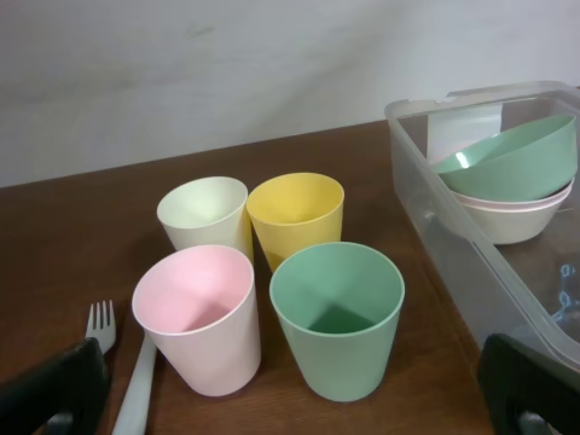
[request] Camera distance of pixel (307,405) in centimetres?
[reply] 26 cm
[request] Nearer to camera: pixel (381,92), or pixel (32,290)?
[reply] Pixel (32,290)
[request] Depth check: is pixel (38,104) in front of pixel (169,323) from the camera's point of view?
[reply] No
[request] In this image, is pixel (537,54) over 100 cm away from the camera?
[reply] No
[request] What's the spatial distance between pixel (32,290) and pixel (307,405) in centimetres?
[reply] 31 cm
